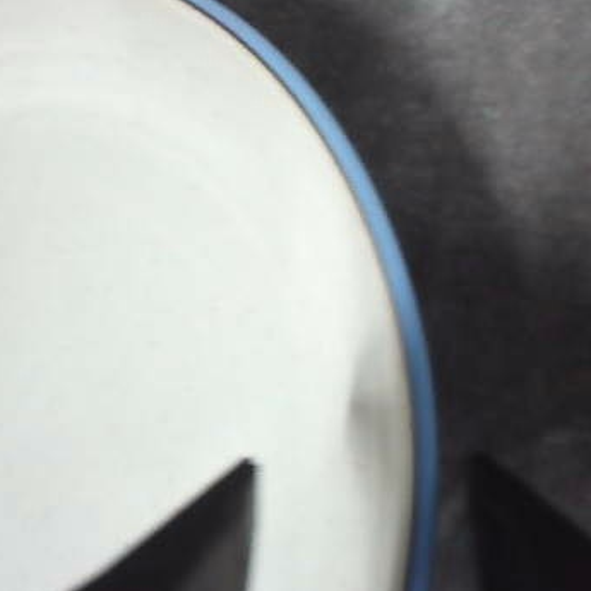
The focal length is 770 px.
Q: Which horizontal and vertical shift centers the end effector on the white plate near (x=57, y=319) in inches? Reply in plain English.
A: To center the white plate near (x=57, y=319) on the tool axis, the gripper moves 2.8 inches to the left and 0.1 inches up.
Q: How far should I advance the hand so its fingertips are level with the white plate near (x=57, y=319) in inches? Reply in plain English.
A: Projected onto the approach axis, the distance from the fingertips to the white plate near (x=57, y=319) comes to 2.3 inches.
